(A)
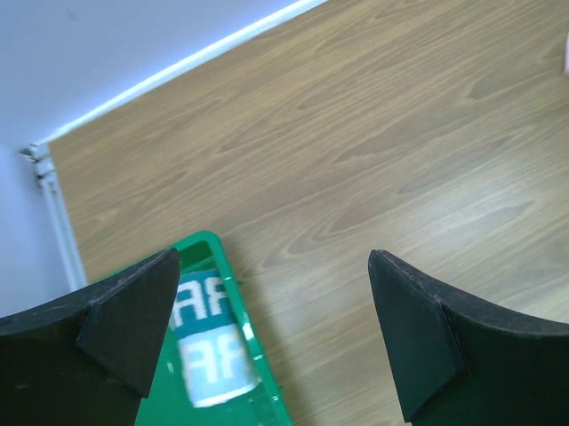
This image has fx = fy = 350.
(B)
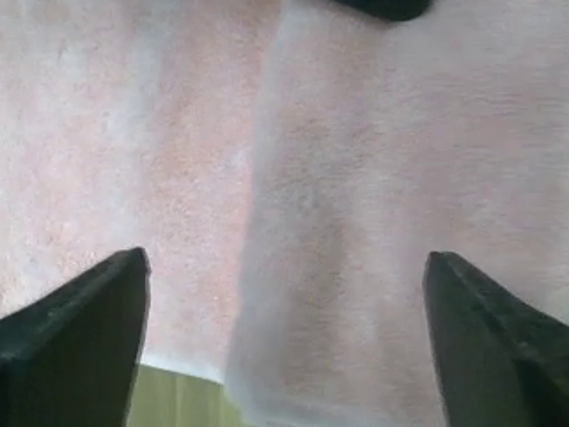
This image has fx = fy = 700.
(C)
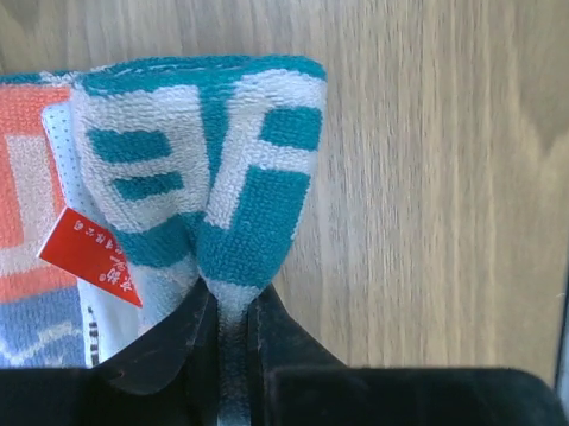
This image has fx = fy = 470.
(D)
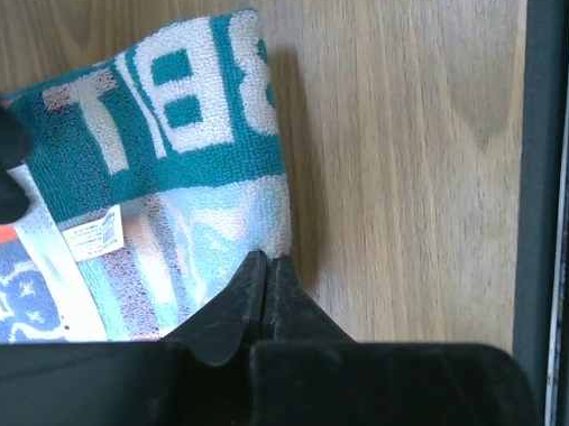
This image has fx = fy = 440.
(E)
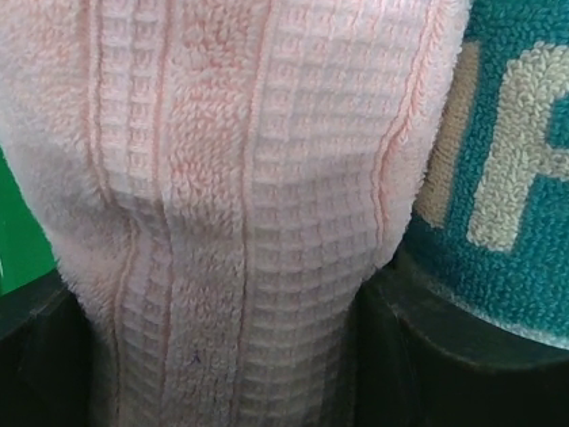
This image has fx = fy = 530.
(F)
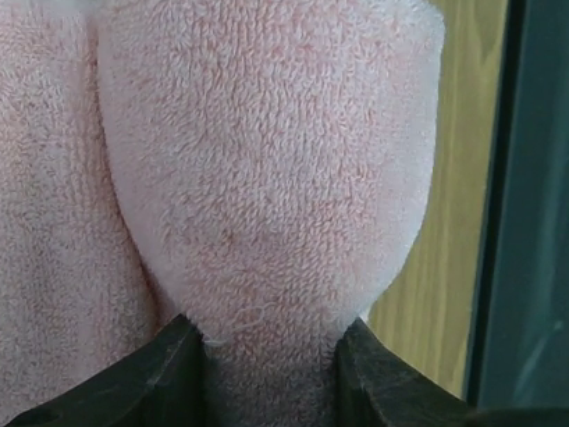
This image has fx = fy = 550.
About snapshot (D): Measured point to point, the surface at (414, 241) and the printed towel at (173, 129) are 4 in apart.
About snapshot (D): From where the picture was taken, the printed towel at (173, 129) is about 6 in away.
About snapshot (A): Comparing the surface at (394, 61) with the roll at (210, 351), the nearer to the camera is the roll at (210, 351).
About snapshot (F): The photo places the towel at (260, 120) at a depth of 4 in.
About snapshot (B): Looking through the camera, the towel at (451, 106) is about 7 in away.
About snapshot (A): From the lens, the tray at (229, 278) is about 14 in away.
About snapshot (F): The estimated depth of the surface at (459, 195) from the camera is 10 in.
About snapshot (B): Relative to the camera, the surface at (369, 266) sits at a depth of 8 in.
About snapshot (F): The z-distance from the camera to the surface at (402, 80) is 5 in.
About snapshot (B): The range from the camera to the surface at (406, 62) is 7 in.
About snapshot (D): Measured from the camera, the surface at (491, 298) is 7 in away.
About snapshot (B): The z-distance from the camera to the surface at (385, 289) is 8 in.
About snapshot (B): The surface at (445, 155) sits 7 in from the camera.
